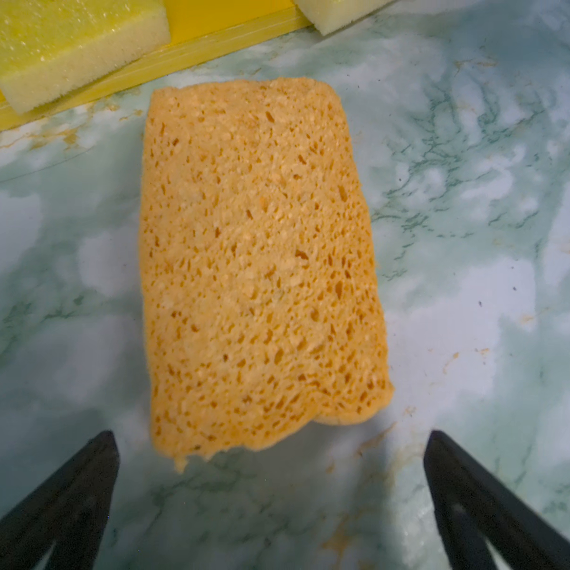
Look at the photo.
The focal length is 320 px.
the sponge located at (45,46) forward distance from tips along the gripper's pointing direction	7.6 cm.
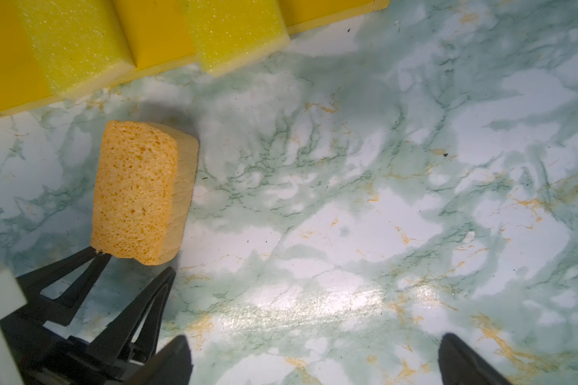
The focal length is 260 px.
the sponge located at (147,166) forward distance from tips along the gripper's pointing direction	13.9 cm.
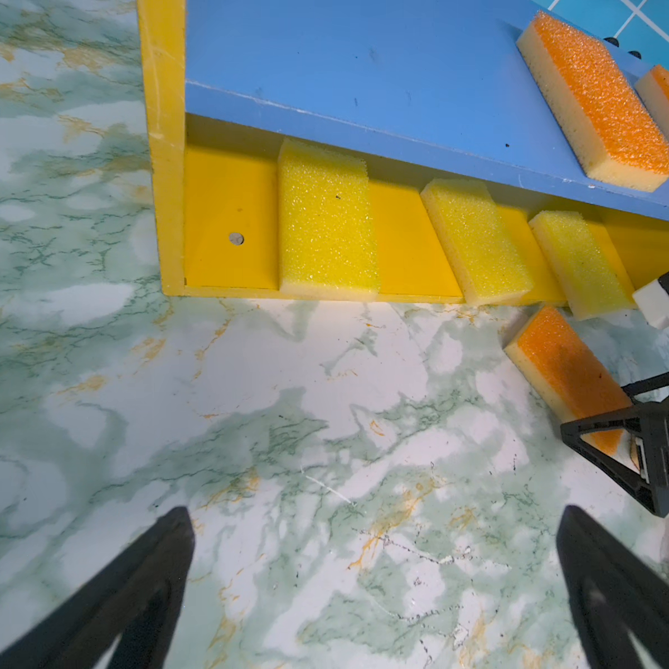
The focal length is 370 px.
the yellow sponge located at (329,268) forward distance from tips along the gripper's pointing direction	18.1 cm.
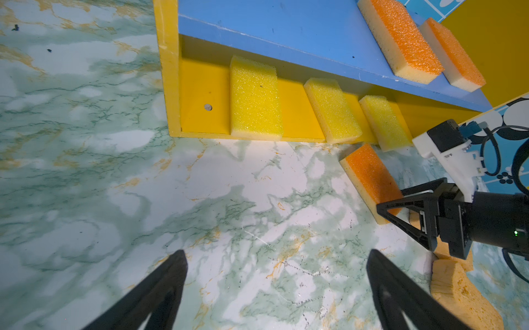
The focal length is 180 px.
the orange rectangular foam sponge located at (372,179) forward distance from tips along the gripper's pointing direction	19.8 cm.
